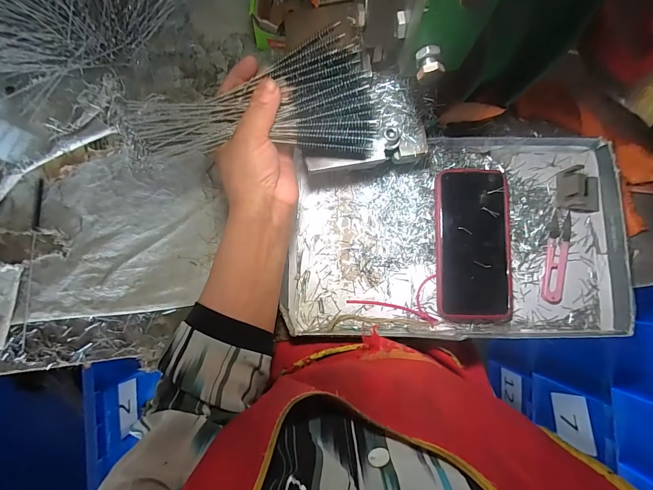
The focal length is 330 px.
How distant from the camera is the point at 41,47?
374mm

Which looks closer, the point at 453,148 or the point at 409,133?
the point at 409,133

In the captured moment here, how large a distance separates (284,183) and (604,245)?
354mm

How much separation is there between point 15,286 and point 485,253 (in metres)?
0.514

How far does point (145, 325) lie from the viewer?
363 mm

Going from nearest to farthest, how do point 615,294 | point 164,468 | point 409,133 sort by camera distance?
point 164,468 → point 409,133 → point 615,294

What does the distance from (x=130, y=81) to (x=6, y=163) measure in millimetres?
168

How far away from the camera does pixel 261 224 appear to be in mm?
271

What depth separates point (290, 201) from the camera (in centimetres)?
28.2

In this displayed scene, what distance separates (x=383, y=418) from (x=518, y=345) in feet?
2.570

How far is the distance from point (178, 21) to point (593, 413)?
90.2cm

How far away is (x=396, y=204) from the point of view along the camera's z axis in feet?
1.205

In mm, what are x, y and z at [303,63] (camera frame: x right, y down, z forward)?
(-20, -156, 280)

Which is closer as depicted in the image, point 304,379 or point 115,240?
point 304,379

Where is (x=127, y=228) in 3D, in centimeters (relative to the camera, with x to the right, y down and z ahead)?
(-22.7, -1.8, 37.1)

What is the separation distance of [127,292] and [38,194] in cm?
15.7

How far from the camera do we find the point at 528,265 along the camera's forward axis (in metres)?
0.364

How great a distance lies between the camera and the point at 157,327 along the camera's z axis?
1.179 ft

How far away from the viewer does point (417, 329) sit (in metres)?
0.353

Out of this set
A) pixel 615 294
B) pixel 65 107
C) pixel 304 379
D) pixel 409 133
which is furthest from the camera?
pixel 65 107

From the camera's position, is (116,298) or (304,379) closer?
(304,379)

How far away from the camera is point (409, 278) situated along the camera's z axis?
0.364 m

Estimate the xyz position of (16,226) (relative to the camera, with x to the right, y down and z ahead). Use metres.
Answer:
(-0.355, -0.022, 0.374)
